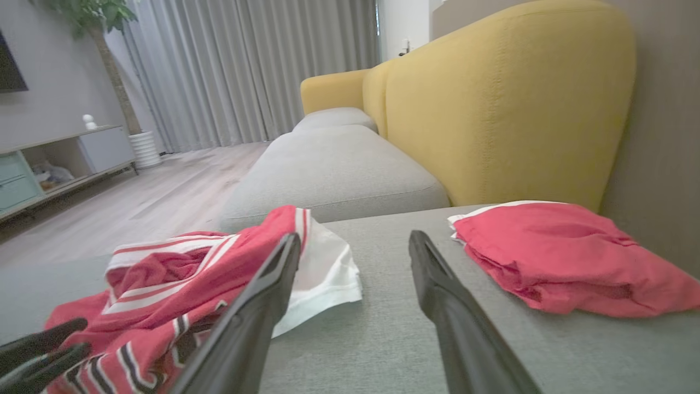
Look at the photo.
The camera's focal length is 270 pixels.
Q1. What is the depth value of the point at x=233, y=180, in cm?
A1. 206.1 centimeters

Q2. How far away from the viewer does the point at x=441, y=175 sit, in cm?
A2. 71.7 centimeters

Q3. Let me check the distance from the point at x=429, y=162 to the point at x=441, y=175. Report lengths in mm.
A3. 105 millimeters

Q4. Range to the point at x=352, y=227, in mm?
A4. 407 millimeters

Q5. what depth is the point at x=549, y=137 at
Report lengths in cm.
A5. 50.1 centimeters

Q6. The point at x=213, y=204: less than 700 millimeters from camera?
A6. no

